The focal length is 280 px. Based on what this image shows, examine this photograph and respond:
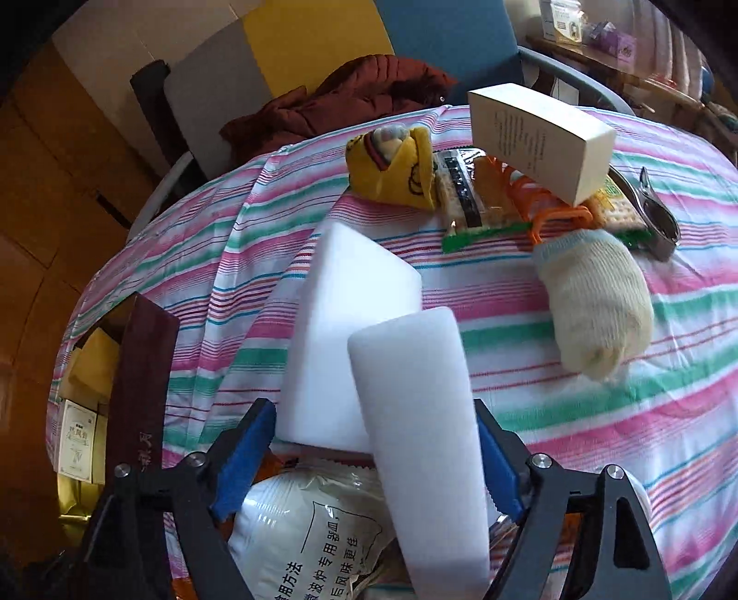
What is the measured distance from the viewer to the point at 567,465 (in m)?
0.10

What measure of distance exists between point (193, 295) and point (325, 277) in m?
0.18

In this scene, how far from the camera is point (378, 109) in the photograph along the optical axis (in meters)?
0.47

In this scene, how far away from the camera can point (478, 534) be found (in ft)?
0.20

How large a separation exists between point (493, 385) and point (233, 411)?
0.14 meters

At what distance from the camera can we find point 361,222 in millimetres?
199

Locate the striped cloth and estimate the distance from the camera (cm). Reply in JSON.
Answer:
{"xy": [600, 416], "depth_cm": 10.1}

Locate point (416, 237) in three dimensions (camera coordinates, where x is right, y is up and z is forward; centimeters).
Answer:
(3.3, 5.9, 18.5)

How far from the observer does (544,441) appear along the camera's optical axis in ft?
0.35

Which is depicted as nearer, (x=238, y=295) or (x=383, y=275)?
(x=383, y=275)

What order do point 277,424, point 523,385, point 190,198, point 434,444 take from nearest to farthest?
point 434,444
point 277,424
point 523,385
point 190,198

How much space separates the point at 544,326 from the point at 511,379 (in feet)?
0.12

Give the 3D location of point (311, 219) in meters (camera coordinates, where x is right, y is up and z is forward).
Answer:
(-0.047, 0.086, 0.222)

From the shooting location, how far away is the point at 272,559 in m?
0.07

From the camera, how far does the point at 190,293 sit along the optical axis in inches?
9.31

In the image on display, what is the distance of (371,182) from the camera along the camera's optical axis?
183 millimetres

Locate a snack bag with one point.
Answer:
(314, 531)

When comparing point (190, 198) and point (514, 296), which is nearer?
point (514, 296)

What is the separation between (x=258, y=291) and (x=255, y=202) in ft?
0.42
